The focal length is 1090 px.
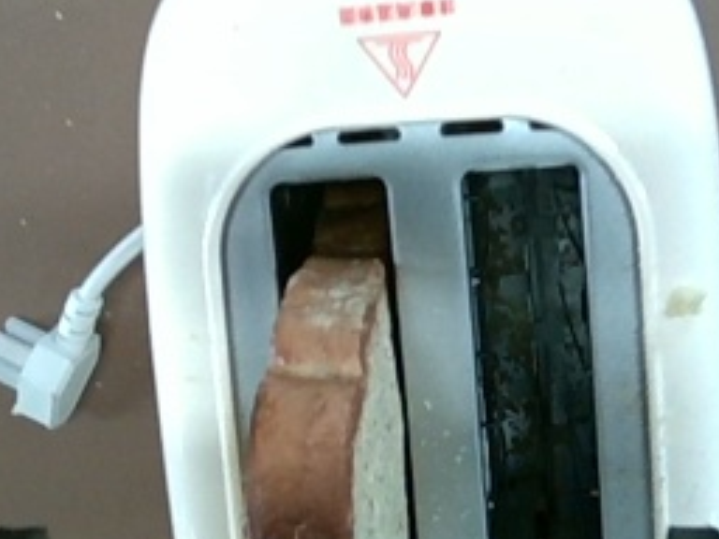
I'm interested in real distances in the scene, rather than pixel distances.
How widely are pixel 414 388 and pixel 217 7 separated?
93 millimetres

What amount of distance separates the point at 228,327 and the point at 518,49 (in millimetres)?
86

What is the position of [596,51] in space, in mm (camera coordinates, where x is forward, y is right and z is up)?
(219, 49, 45)

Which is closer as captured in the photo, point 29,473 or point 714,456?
point 714,456

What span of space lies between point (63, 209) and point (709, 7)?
0.245 m

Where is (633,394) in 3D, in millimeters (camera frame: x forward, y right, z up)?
(236, 59, -27)

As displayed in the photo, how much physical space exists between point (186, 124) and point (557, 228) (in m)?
0.083

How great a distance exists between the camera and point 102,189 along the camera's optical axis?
40.5 centimetres

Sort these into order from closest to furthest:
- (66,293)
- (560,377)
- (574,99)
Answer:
(574,99)
(560,377)
(66,293)

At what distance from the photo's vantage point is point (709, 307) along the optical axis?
0.229m

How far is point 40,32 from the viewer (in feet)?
1.297

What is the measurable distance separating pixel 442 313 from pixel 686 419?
0.057 m

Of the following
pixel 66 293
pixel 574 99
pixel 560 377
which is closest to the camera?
pixel 574 99

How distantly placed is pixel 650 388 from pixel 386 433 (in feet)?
0.190

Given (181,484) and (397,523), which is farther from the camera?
(181,484)

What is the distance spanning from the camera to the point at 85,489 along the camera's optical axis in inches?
17.03

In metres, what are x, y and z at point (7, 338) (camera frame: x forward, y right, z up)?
(0.405, -0.126, -0.024)

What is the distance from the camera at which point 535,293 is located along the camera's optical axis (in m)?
0.242

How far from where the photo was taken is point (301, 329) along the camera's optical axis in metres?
0.205

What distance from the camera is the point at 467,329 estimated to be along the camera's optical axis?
0.240 meters

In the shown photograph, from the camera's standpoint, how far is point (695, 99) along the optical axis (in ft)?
0.731

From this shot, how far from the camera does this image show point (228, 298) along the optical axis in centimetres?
24.1

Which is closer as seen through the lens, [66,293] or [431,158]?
[431,158]
